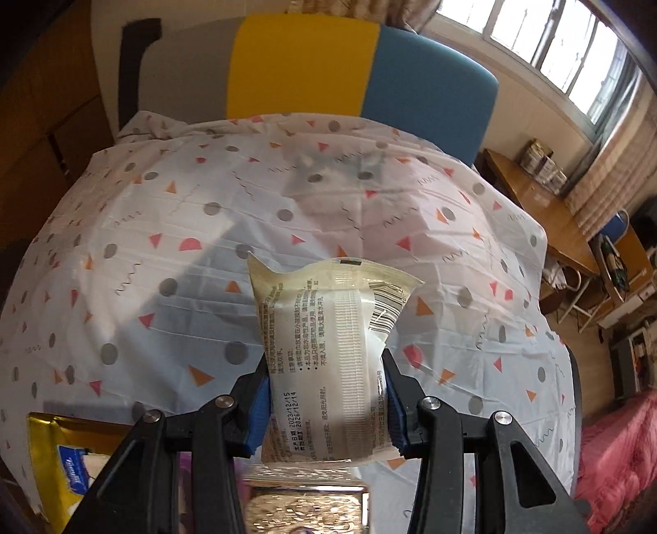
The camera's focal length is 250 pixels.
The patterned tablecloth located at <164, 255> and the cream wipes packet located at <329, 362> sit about 35.5 cm from each other.
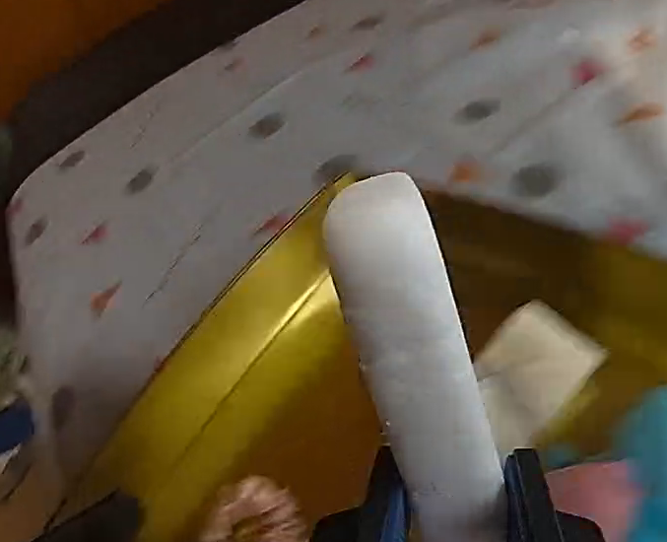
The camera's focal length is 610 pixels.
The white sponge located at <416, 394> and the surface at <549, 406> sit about 16.7 cm from each other.
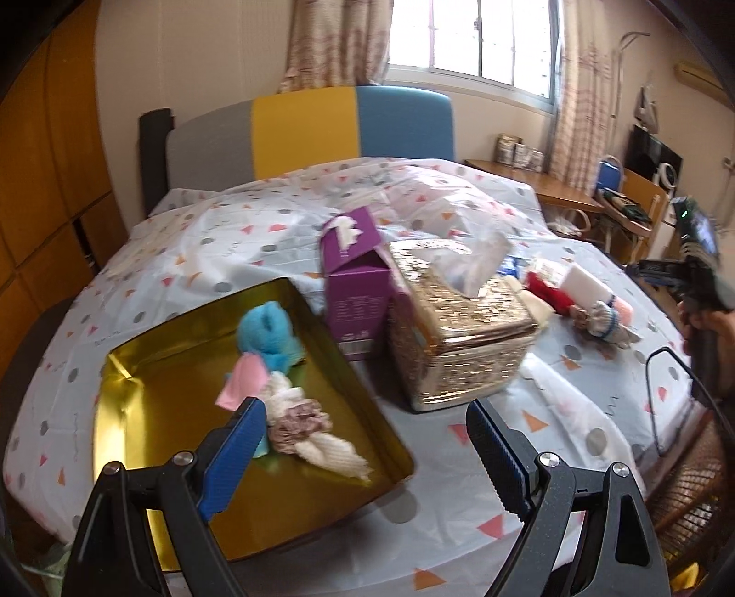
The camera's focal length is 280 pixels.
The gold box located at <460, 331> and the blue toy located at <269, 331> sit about 17.0 cm from each other.
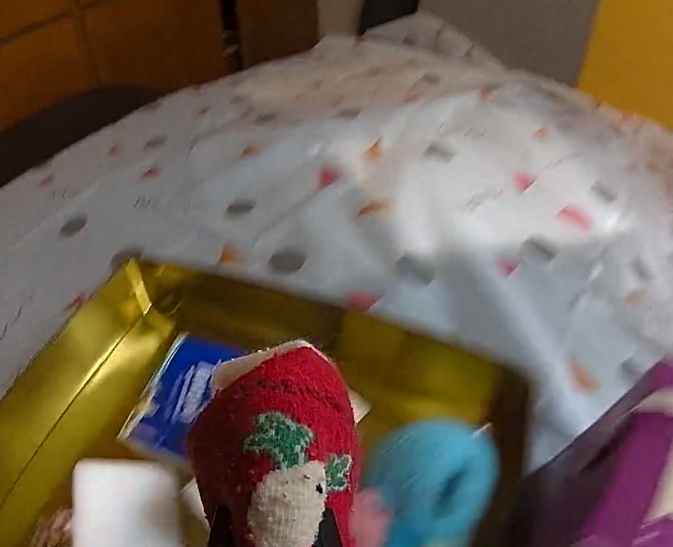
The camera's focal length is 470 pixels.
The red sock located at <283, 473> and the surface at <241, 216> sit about 35.3 cm from each other.
